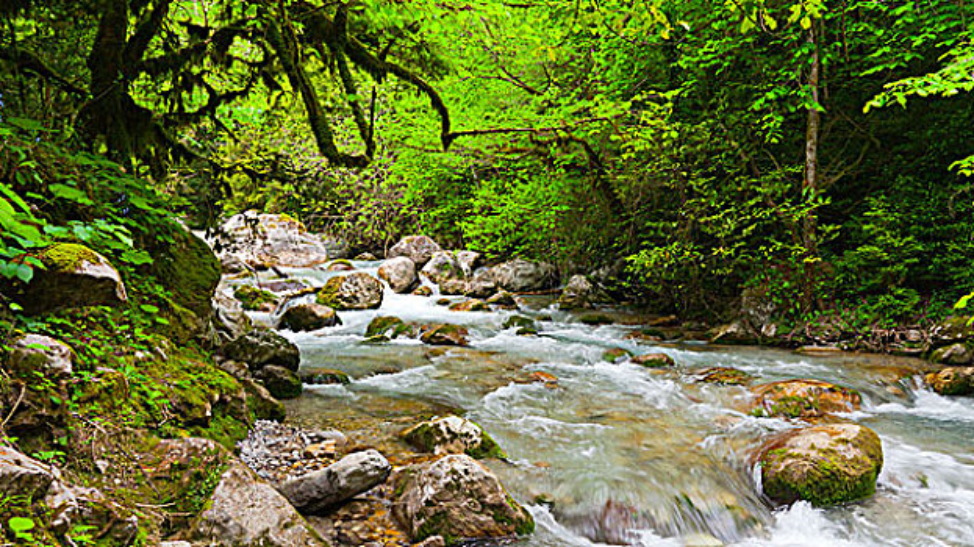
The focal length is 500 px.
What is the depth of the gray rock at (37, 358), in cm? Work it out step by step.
Endpoints: (9, 353), (73, 357)
Real span ≈ 28.1 cm
Apparent span = √((73 - 9)² + (357 - 353)²) = 64 px
Distance from the camera = focal length · real span / apparent span = 500 · 28.1 / 64 = 219.5 cm
